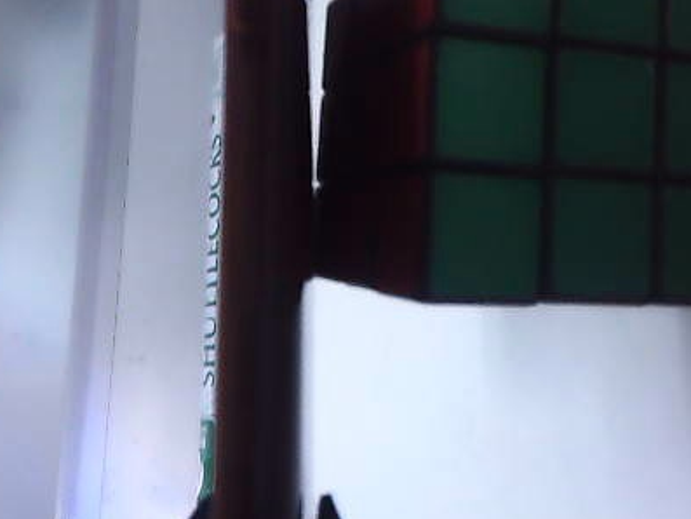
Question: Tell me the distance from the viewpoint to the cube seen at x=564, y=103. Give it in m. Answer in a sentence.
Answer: The estimated depth of the cube seen at x=564, y=103 from the camera is 0.115 m.

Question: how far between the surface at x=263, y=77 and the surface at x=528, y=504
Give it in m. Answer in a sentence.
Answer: distance from the surface at x=263, y=77 to the surface at x=528, y=504 is roughly 0.144 m

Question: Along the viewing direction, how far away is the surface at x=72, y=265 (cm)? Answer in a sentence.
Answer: Looking through the camera, the surface at x=72, y=265 is about 67.8 cm away.

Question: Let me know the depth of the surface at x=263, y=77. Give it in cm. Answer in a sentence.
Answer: The surface at x=263, y=77 appears at a camera distance of 8.5 cm.

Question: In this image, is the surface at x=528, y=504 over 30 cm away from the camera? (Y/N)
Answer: N

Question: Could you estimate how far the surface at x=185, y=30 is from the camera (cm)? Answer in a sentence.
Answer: The surface at x=185, y=30 lies at roughly 69.0 cm from the camera.

